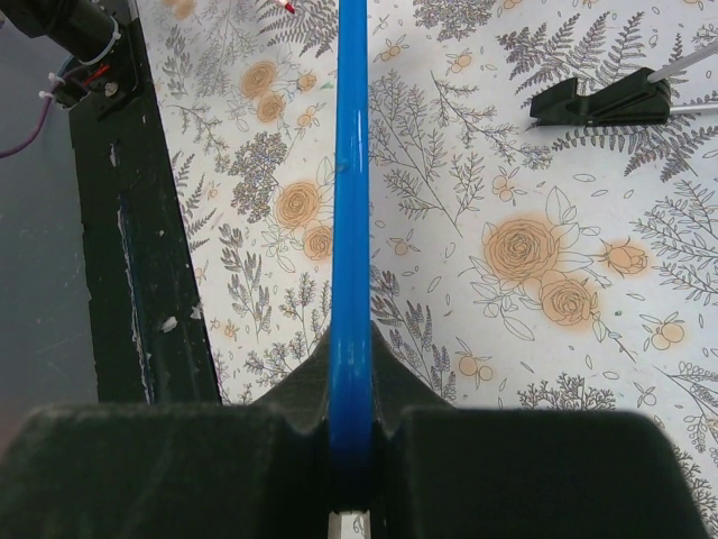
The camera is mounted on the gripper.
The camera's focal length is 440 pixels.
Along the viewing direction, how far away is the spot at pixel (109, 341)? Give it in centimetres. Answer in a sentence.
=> From the lens, the spot at pixel (109, 341) is about 39 centimetres away.
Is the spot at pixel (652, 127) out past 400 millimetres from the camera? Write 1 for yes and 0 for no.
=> 0
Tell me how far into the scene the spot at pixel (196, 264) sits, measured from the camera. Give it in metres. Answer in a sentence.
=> The estimated depth of the spot at pixel (196, 264) from the camera is 0.37 metres.
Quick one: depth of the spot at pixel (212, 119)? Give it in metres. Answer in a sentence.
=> The spot at pixel (212, 119) is at a depth of 0.42 metres.
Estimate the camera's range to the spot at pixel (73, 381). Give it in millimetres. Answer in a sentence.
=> The distance between the lens and the spot at pixel (73, 381) is 394 millimetres.
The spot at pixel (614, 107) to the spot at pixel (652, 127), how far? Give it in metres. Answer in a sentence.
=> distance from the spot at pixel (614, 107) to the spot at pixel (652, 127) is roughly 0.03 metres
